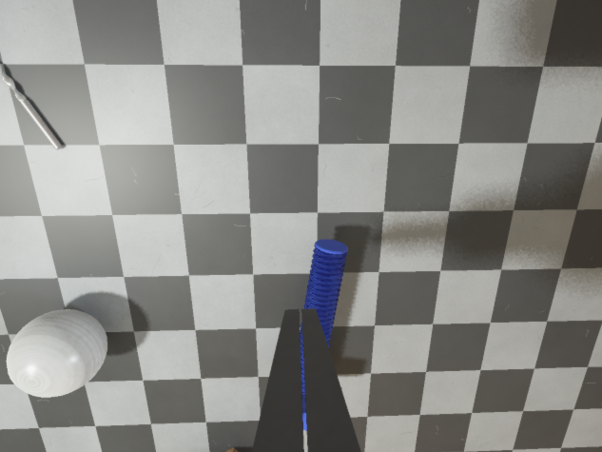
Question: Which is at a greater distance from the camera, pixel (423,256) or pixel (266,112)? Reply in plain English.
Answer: In terms of distance to the camera, between pixel (423,256) and pixel (266,112) the larger belongs to pixel (423,256).

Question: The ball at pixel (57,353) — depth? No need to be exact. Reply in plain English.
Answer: Looking through the camera, the ball at pixel (57,353) is about 15 centimetres away.

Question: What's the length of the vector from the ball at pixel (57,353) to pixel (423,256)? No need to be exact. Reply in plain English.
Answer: Between the ball at pixel (57,353) and pixel (423,256), the distance is 18 centimetres.

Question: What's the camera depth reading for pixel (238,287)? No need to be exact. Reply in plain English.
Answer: From the viewpoint of this photo, pixel (238,287) is 18 centimetres away.

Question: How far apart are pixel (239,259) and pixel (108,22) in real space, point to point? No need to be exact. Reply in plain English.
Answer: The distance separating pixel (239,259) and pixel (108,22) is roughly 12 centimetres.

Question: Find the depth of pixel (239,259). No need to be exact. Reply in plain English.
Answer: The z-distance from the camera to pixel (239,259) is 18 centimetres.

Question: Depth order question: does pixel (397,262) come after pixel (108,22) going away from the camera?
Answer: Yes

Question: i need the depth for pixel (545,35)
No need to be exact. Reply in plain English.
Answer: Pixel (545,35) appears at a camera distance of 15 centimetres.

